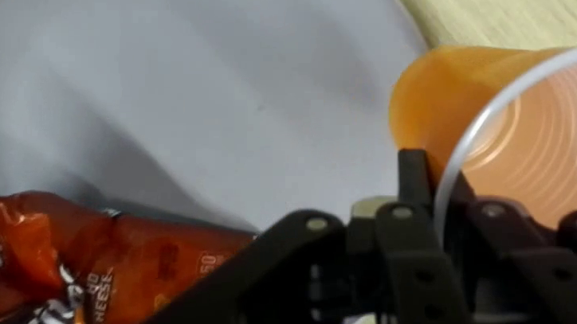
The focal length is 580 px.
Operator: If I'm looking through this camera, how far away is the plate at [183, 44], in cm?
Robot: It's roughly 29.4 centimeters from the lens.
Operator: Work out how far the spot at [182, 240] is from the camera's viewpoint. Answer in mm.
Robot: Looks like 311 millimeters.
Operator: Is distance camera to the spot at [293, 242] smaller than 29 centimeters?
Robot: Yes
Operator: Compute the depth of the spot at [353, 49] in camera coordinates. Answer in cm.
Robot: Roughly 29.3 centimeters.
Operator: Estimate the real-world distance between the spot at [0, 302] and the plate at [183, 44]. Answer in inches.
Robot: Roughly 5.8 inches in a straight line.
